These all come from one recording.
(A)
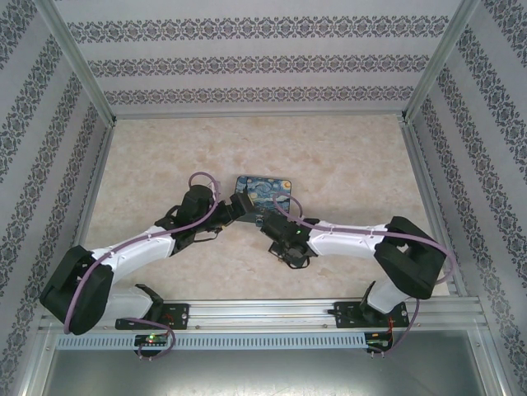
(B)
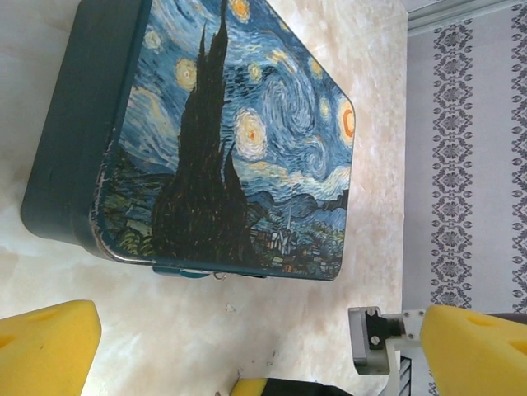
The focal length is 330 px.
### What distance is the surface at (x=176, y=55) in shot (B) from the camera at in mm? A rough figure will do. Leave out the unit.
113

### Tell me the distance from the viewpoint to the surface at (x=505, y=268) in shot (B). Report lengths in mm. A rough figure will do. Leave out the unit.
589

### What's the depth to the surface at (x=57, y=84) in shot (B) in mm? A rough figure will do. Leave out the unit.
149

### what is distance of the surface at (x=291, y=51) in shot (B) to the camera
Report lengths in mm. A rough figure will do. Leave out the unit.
171

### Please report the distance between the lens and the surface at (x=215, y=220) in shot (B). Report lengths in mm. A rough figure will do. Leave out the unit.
129

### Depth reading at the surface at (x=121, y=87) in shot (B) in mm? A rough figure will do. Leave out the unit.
99

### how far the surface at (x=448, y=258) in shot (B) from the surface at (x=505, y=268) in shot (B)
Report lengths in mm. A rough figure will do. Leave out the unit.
92

